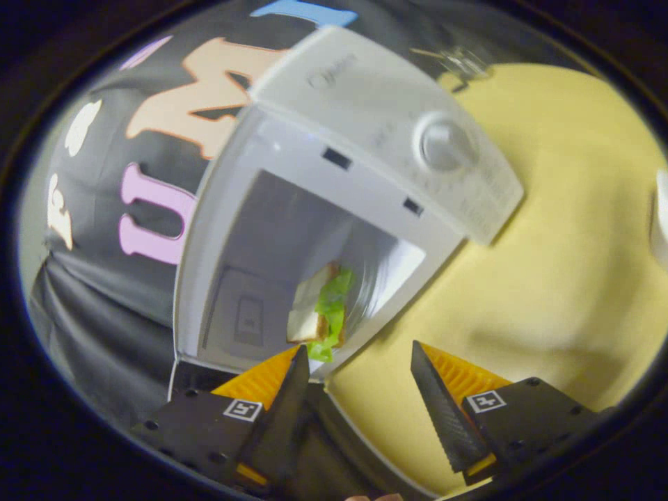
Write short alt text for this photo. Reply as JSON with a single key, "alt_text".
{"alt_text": "Wide-angle view past two black and orange gripper jaws of an open white microwave with a sandwich inside, beside a yellow surface and a black backdrop with colourful letters."}
How far off is the round knob at pixel (443,145) from whoever took this picture? No need to be exact.
11 centimetres
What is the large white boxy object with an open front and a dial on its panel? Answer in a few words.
A microwave oven
What's the camera depth reading for the spot at pixel (191,352)? No need to be exact.
21 centimetres
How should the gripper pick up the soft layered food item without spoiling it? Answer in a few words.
Grip it gently, without squeezing
